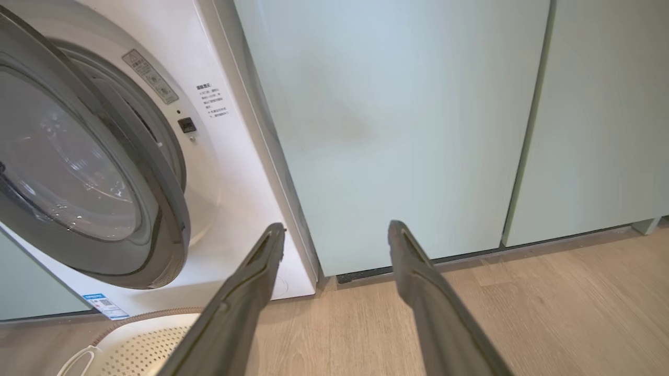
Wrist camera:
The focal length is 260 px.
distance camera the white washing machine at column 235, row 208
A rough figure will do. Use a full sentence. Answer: Judging by eye, the white washing machine at column 235, row 208 is 0.48 metres from the camera.
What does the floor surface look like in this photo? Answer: The floor has a light brown, wood-grain surface.
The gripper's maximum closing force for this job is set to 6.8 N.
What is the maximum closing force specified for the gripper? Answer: 6.8 N
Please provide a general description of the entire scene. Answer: A white front-loading appliance stands on the left with its round door open, beside pale green panels. A cream perforated basket is partly visible at the lower left. Two dark gripper fingers extend into the view from the bottom edge.
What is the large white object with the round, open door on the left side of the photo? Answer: It is a front-loading washing machine.
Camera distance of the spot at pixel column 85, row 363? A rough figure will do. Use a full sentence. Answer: In this image, the depth of the spot at pixel column 85, row 363 is roughly 0.47 metres.
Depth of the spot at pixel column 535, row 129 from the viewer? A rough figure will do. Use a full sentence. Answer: From where the picture was taken, the spot at pixel column 535, row 129 is about 0.43 metres away.
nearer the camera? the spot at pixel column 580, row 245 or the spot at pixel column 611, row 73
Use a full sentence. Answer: Looking at the spot at pixel column 580, row 245 and the spot at pixel column 611, row 73, what sits nearer the lens is the spot at pixel column 611, row 73.
